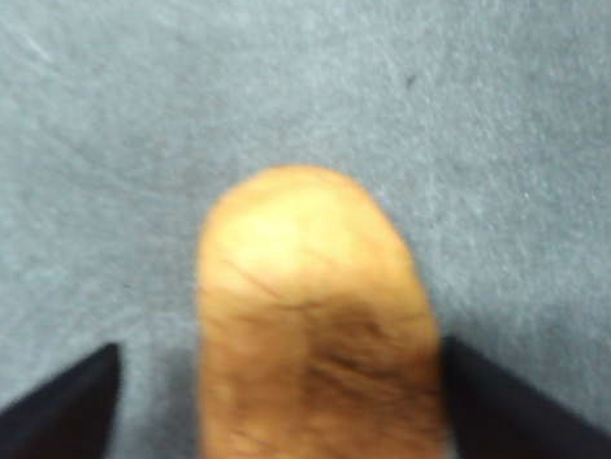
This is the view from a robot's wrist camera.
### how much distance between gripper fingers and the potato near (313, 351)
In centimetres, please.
1.3cm.

